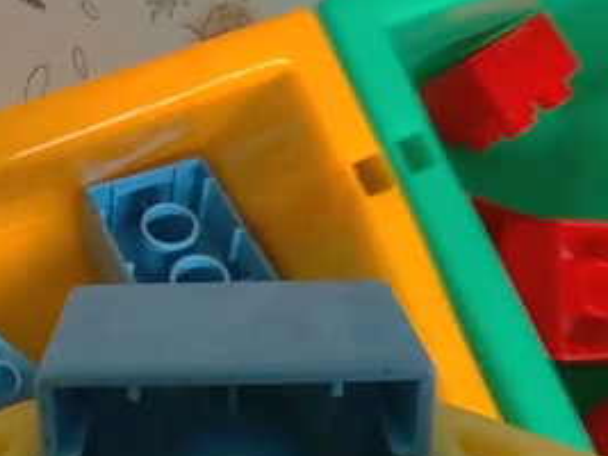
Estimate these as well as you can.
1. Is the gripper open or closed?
Partly open, with a blue brick between its fingers
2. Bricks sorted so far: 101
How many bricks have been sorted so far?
101 bricks have been sorted so far.
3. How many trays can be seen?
Two
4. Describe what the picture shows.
A blue toy brick is close to the camera above an orange tray with more blue bricks in it, next to a green tray holding red bricks.
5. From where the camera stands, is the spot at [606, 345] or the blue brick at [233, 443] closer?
Going with the blue brick at [233, 443].
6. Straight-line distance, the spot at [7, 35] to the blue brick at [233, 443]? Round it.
The distance is about 17 cm.
